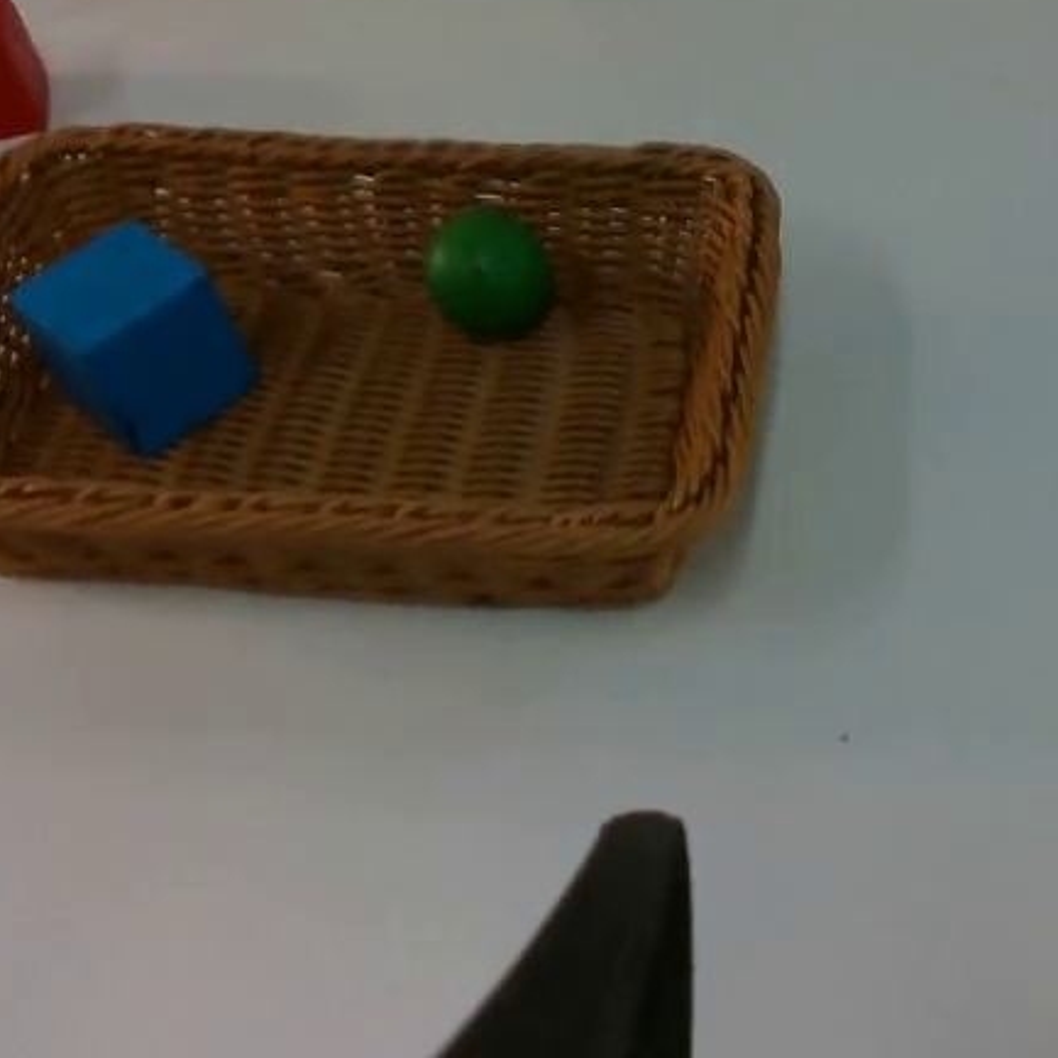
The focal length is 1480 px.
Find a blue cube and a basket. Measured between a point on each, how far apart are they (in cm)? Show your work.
Blue cube: at (133, 331), depth ≈ 48.2 cm
Basket: at (719, 377), depth ≈ 45.3 cm
Difference across the image ≈ 18.9 cm
Depth difference = 48.2 − 45.3 = 2.9 cm
Straight-line distance = √(difference across the image² + depth difference²) = √(18.9² + 2.9²) = 19.1 cm
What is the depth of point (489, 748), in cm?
44.7
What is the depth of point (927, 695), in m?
0.451
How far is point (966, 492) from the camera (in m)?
0.502
